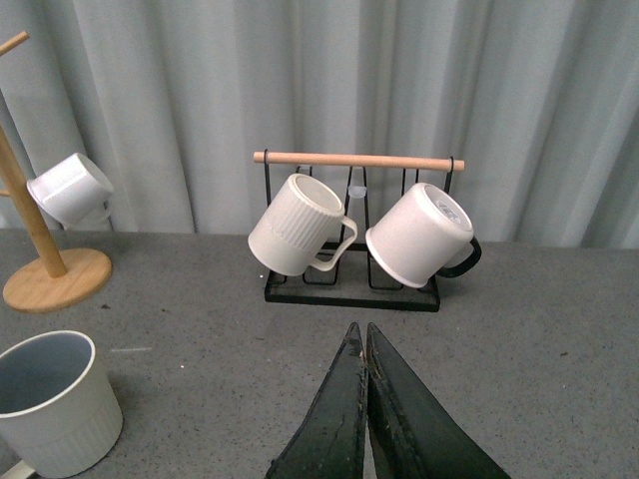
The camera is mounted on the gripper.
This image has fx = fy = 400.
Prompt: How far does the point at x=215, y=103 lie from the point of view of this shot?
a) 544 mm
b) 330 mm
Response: a)

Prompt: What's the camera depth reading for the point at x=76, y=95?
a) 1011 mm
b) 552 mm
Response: b)

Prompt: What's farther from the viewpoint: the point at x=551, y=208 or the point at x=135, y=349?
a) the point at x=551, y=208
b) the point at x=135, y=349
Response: a)

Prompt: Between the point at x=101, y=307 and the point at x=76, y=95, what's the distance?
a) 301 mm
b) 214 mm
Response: a)

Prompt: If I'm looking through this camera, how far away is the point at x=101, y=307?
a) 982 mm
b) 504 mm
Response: b)

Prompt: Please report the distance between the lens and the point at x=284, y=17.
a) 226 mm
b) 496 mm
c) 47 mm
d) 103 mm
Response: b)

